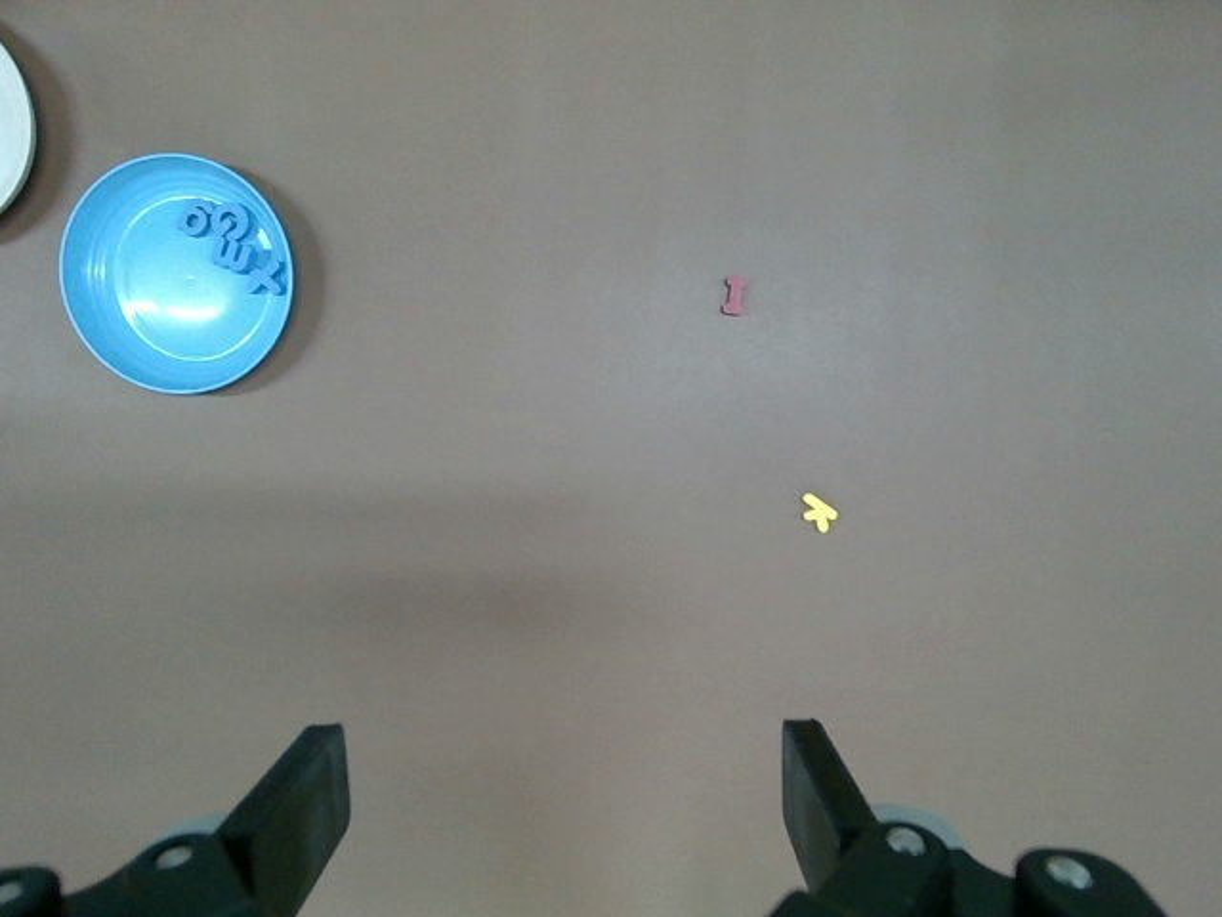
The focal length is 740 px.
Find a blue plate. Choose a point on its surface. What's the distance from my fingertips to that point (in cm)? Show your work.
Where the fingertips would meet: at (566, 730), depth ≈ 16.4 cm
Blue plate: at (155, 306), depth ≈ 64.1 cm
Ahead = object depth − fingertip depth = 64.1 − 16.4 = 47.7 cm
Right of the fingertips ≈ -39.1 cm
Down from the fingertips ≈ -19.5 cm
Total distance = √(ahead² + right² + down²) = √(47.7² + (-39.1)² + (-19.5)²) = 64.7 cm
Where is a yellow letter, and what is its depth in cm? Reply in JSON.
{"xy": [818, 509], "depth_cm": 65.1}
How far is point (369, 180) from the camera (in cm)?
63.4
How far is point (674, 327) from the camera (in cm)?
64.1
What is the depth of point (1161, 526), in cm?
64.8
